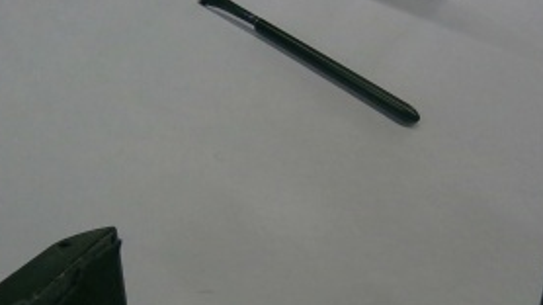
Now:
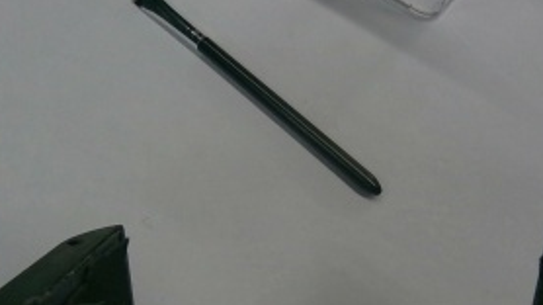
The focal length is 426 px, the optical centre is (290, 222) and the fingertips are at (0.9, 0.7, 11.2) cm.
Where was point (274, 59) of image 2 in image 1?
[318, 32]
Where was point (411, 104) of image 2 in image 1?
[437, 56]
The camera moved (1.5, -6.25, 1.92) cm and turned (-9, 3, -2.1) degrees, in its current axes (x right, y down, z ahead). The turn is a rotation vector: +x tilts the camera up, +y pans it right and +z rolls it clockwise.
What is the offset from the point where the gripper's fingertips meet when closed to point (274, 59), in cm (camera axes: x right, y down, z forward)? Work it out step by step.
Same point in image 1: (318, 32)
Lens distortion: small
Without the rotation = (318, 32) rotated by (9, -3, 2.1) degrees = (306, -53)
Disparity in y = -53 − 59 = -112 px
Pixels from centre = -53 − 222 = -275 px
Depth = (focal length × move down − pixels from centre × move ahead) ÷ disparity = (426 × (-6.25) − (-275) × 1.92) ÷ (-112) = (-2662.5 − (-528)) ÷ (-112) = -2134.5 ÷ (-112) = 19.1 cm
Right of the camera = (x − centre x) × depth ÷ focal length = (274 − 290) × 19.1 ÷ 426 = -0.7 cm
Down from the camera = (y − centre y) × depth ÷ focal length = (59 − 222) × 19.1 ÷ 426 = -7.3 cm
Offset = (right, down, depth) − fingertips = (-0.7, -7.3, 19.1) − (0.9, 0.7, 11.2) = (-1.6, -8.0, 7.9) cm
If I closed now, would that point be between the fingertips? no
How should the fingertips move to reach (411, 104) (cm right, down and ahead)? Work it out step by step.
Same point in image 1: (437, 56)
Lens distortion: small
Without the rotation = (437, 56) rotated by (9, -3, 2.1) degrees = (430, -17)
Disparity in y = -17 − 104 = -121 px
Pixels from centre = -17 − 222 = -239 px
Depth = (focal length × move down − pixels from centre × move ahead) ÷ disparity = (426 × (-6.25) − (-239) × 1.92) ÷ (-121) = (-2662.5 − (-458.88)) ÷ (-121) = -2203.62 ÷ (-121) = 18.2 cm
Right of the camera = (x − centre x) × depth ÷ focal length = (411 − 290) × 18.2 ÷ 426 = 5.2 cm
Down from the camera = (y − centre y) × depth ÷ focal length = (104 − 222) × 18.2 ÷ 426 = -5.0 cm
Offset = (right, down, depth) − fingertips = (5.2, -5.0, 18.2) − (0.9, 0.7, 11.2) = (4.3, -5.7, 7.0) cm
If I closed now, would that point be between the fingertips? no
